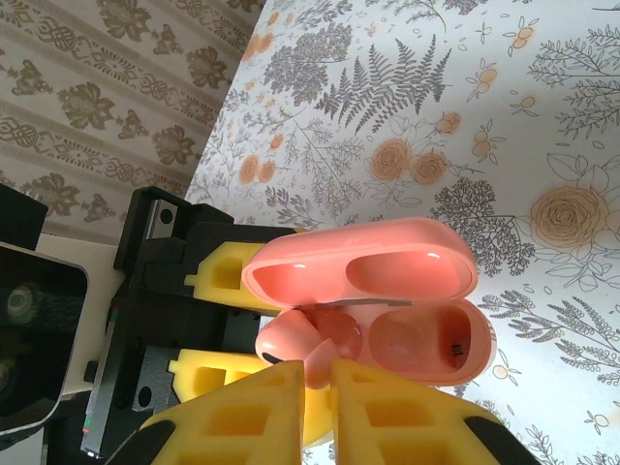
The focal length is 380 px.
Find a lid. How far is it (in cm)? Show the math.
Pixel: (410, 259)
Edge pixels: (245, 266), (474, 257)
Span in the image = sqrt((474 - 245)^2 + (266 - 257)^2) = 229 px
True span ≈ 5.5 cm
Depth = focal length * true span / span in the image = 380 * 5.5 / 229 = 9.1 cm
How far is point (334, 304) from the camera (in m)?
0.102
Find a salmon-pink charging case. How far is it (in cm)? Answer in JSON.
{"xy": [371, 293], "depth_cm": 9.6}
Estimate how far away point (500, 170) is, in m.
0.266
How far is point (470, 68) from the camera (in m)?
0.304
